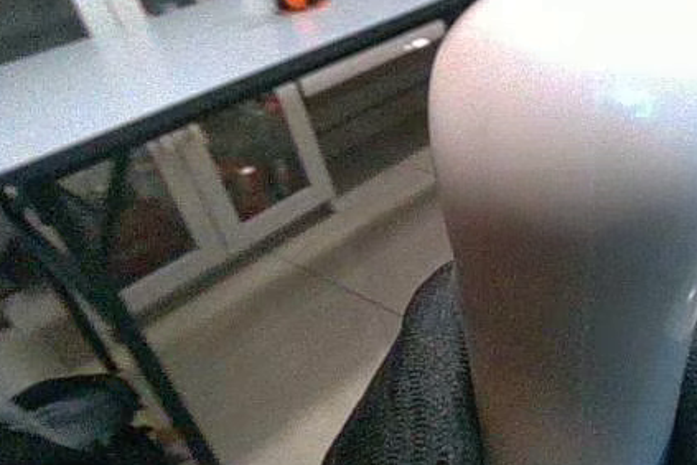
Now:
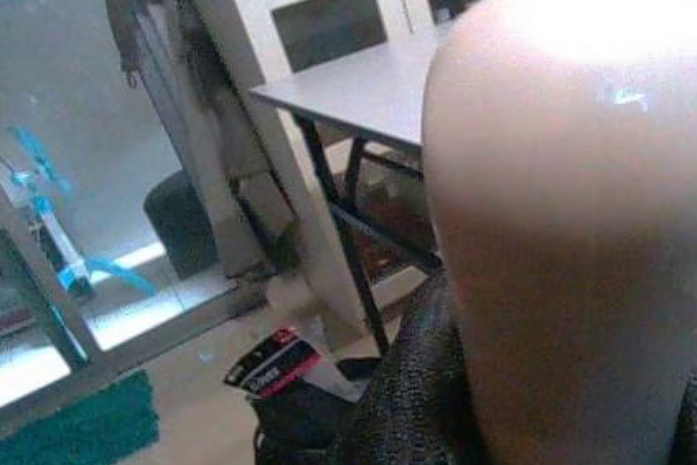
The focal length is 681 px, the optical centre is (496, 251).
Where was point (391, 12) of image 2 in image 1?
[91, 7]
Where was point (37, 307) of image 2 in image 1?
out of view
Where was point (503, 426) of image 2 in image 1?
on the gripper
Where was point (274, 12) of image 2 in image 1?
out of view
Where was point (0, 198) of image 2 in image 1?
out of view
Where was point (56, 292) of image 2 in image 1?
out of view
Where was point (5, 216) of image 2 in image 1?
out of view
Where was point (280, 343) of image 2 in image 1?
out of view
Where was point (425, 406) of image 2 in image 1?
on the gripper
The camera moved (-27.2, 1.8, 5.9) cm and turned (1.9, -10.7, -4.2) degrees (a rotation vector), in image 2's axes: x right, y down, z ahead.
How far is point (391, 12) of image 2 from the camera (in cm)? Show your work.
In image 1: (91, 7)
Lens distortion: small
Corrected for the turn = (91, 7) rotated by (-1.9, 10.7, 4.2) degrees = (267, 29)
Disparity in x = 267 - 391 = -124 px
Pixels from centre = 267 - 496 = -229 px
Depth = (focal length · move right - pixels from centre · move ahead) / disparity = (681 · (-27.2) - (-229) · 5.9) / (-124) = (-18523.2 - (-1351.1)) / (-124) = -17172.1 / (-124) = 138.5 cm
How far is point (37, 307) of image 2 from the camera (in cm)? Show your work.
In image 1: out of view, so can't triangulate
Depth by eye ≈ 150.4 cm
